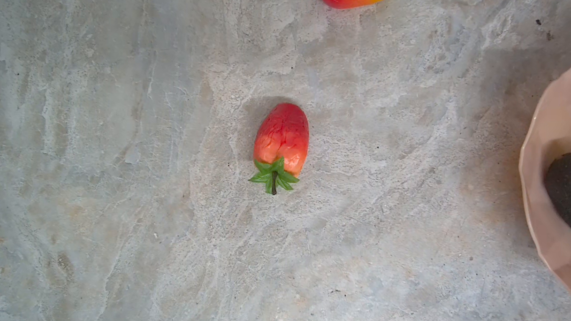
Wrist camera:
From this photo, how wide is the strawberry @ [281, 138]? roughly 0.05 m
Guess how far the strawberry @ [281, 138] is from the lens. roughly 0.28 m
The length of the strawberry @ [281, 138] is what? roughly 0.08 m
